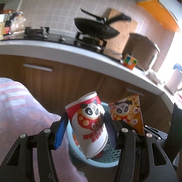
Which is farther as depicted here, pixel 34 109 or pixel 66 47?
pixel 66 47

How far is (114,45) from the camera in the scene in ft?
2.407

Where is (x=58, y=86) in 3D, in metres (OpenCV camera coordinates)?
(-0.149, -0.024, 0.381)

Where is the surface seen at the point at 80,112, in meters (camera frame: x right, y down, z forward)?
(-0.012, 0.026, 0.101)

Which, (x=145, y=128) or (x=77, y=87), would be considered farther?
(x=77, y=87)

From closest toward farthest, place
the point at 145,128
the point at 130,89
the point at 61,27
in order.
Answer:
the point at 145,128, the point at 130,89, the point at 61,27

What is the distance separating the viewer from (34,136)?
2.51 inches

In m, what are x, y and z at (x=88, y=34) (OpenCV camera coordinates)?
(-0.009, -0.338, 0.441)

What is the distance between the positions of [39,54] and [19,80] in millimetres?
204

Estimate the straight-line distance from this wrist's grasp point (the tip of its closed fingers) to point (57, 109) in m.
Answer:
0.410

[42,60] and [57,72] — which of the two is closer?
[42,60]

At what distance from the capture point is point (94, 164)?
0.172 m

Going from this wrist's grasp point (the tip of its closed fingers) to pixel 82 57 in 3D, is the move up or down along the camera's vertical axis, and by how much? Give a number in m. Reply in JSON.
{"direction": "up", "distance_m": 0.157}

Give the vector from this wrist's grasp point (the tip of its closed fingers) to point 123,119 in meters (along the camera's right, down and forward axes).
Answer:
(0.079, 0.027, 0.048)

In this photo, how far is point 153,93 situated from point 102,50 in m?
0.415

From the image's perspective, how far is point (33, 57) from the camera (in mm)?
273

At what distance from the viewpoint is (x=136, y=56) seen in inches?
19.74

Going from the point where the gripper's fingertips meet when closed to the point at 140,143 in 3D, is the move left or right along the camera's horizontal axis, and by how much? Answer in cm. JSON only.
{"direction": "right", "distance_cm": 5.5}

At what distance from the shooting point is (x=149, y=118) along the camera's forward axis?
56.0cm

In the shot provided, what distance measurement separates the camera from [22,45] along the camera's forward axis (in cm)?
22.3

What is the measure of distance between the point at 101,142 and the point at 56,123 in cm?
6.7

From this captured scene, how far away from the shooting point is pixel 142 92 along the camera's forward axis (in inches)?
17.60

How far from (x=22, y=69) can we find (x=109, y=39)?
0.518 m

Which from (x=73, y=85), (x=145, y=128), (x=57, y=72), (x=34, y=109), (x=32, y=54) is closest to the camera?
(x=145, y=128)

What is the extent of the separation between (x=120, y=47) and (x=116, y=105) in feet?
2.491

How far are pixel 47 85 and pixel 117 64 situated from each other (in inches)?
13.15

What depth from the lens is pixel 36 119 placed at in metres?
0.173
